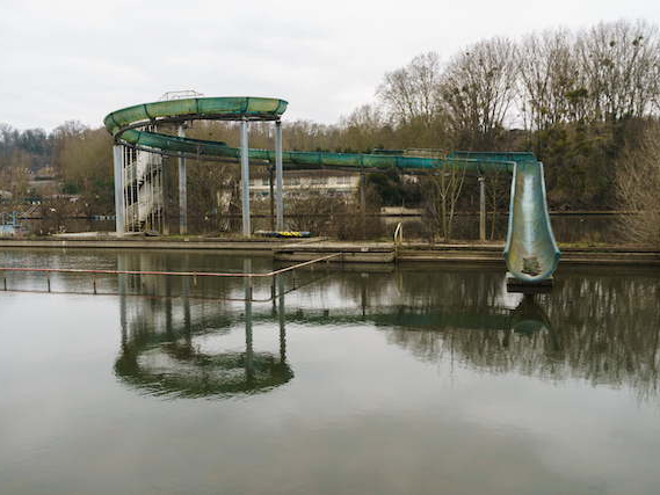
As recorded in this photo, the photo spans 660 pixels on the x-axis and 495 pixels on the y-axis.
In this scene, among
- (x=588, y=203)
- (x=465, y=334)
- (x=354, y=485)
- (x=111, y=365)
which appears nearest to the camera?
(x=354, y=485)

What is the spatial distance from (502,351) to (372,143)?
47.8 metres

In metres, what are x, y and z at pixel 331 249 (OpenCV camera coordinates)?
(0.04, 0.09, 19.83)

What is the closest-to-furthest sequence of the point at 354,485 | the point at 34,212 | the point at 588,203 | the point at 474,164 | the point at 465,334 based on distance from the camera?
the point at 354,485
the point at 465,334
the point at 474,164
the point at 588,203
the point at 34,212

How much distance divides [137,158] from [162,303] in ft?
64.8

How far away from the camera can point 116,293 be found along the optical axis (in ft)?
46.3

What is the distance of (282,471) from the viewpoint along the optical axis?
5.10 meters

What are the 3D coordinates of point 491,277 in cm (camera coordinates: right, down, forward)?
(489, 91, 1641)

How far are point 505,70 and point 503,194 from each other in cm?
1393

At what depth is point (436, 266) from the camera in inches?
757

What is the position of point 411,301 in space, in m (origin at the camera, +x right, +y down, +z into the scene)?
(1.93, 1.30, 12.85)

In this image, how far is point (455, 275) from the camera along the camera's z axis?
17.0 m

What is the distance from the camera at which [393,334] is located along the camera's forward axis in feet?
32.5

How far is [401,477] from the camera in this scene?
5006 mm

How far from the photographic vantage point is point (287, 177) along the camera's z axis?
55.4 meters

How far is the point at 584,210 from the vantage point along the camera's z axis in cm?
4566

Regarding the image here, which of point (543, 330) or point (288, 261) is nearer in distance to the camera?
point (543, 330)

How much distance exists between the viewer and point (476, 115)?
4573 cm

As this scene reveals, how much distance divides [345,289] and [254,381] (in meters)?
7.44

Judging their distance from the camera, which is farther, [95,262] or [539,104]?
[539,104]

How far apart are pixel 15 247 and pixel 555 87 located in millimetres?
41643

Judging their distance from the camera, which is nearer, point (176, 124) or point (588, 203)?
point (176, 124)

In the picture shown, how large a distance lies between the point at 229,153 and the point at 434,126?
23827 mm
